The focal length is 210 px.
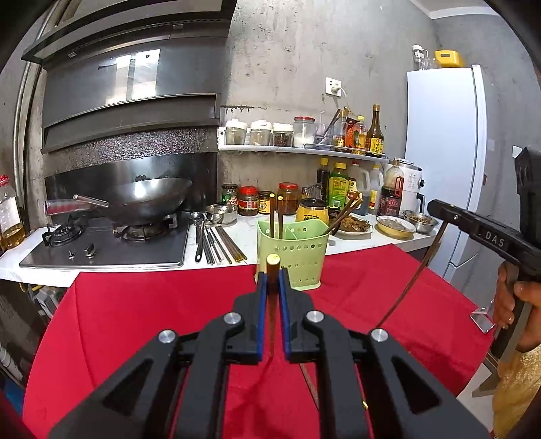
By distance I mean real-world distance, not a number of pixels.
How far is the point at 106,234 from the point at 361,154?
3.619 ft

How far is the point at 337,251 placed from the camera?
2.012ft

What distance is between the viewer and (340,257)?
22.60 inches

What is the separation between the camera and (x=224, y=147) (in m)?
0.67

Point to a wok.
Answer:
(148, 199)

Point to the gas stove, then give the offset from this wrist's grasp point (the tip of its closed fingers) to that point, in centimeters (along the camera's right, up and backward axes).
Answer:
(108, 250), offset (-49.3, -3.5, -36.0)

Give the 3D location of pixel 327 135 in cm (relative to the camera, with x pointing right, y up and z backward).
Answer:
(24.3, 38.9, -80.2)

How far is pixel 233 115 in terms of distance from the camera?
75.4 cm

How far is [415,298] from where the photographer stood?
388mm

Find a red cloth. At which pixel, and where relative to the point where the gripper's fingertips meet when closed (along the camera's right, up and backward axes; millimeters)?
(152, 321), offset (-214, -137, -177)

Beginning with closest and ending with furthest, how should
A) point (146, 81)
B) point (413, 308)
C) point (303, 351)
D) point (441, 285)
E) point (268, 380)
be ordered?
point (303, 351), point (268, 380), point (413, 308), point (441, 285), point (146, 81)

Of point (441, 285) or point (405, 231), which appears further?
point (405, 231)

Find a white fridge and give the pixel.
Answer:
(446, 168)

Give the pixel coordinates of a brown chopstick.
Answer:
(273,261)

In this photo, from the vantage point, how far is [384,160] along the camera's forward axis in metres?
0.88

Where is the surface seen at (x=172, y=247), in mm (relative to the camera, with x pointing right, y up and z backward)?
(-281, -58, -553)

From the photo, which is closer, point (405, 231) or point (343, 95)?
point (405, 231)

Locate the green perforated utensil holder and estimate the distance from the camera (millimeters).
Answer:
[297,250], 389 millimeters

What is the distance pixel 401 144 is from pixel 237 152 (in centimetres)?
98.4

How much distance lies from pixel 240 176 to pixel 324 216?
43.7 cm

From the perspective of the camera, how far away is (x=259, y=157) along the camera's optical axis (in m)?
0.85

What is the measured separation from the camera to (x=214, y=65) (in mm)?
594

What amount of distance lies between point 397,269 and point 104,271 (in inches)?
31.39
